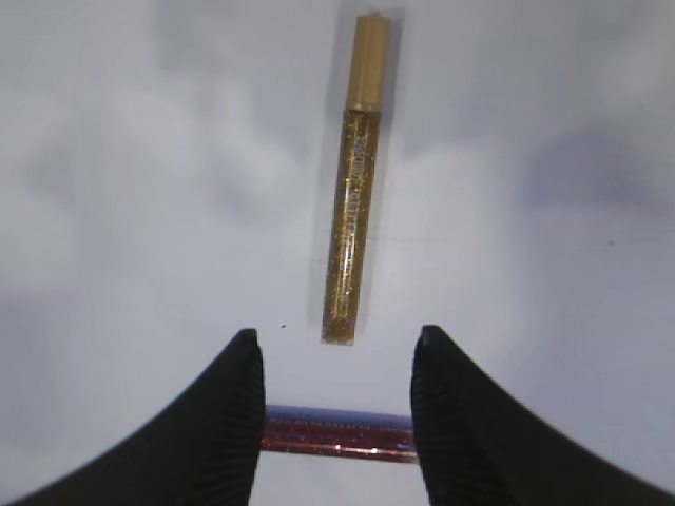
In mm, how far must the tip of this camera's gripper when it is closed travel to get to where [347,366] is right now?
115

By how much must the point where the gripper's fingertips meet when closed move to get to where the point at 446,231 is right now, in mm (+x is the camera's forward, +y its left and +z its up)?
(87, -44, 26)

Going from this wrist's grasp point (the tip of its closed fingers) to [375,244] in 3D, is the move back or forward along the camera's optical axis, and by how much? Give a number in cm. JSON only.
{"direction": "forward", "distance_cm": 9.1}

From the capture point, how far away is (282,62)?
0.195 metres

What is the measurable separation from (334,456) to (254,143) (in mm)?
142

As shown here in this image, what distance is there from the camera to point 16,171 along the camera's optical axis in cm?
21.7

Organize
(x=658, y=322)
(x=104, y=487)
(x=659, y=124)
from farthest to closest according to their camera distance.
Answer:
(x=658, y=322) → (x=659, y=124) → (x=104, y=487)

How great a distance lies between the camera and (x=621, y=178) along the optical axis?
7.77 inches

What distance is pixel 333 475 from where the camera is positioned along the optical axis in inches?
9.79

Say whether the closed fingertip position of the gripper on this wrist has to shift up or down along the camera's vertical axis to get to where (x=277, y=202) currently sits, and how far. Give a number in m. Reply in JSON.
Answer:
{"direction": "up", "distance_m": 0.038}

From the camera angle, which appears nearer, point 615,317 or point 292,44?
point 292,44

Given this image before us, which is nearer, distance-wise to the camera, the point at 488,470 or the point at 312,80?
the point at 488,470

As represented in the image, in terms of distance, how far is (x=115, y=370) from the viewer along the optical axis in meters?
0.241

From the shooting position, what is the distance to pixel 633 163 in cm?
19.6

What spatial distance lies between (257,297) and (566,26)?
15.9 centimetres

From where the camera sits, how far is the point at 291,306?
0.224 m

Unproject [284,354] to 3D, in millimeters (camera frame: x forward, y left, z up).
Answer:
(231, 25, -55)

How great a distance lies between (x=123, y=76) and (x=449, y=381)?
17.4 centimetres

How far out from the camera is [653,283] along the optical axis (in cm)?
20.8

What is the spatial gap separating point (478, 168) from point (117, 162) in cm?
14.4

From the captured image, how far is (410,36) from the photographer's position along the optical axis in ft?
0.620

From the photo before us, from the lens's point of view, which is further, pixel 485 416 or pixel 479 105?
pixel 479 105

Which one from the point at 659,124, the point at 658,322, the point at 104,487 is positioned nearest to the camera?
the point at 104,487

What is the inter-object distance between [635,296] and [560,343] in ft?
0.113

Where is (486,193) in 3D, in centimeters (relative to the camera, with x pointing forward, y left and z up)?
(20.2, -5.7, 1.5)

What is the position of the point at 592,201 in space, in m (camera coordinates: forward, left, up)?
(0.200, -0.097, 0.012)

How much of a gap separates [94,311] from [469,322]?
16.5cm
